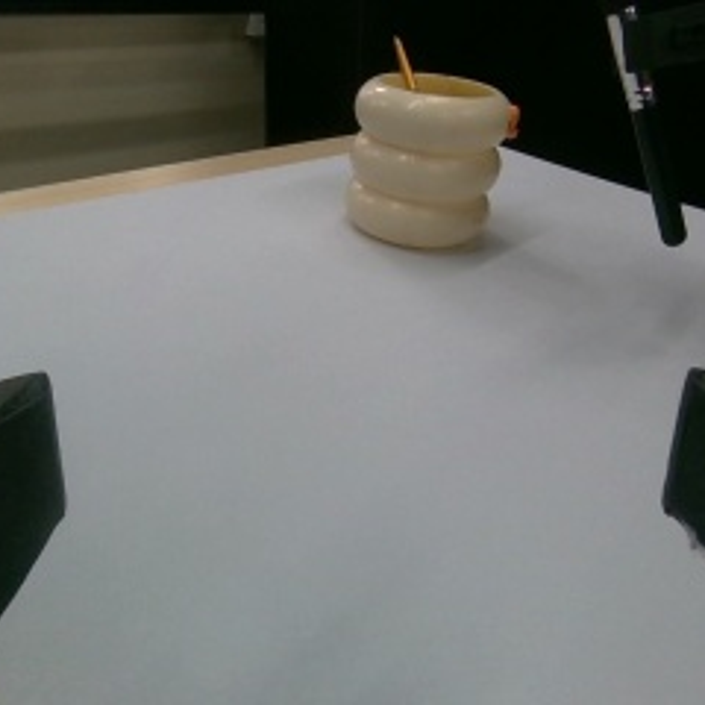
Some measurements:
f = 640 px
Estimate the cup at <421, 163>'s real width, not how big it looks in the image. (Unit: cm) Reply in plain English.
The cup at <421, 163>: about 9.5 centimeters.

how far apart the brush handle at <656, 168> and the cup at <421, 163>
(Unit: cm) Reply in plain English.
That's roughly 13.6 centimeters.

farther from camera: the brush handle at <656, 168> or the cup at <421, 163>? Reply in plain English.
The cup, I'd say.

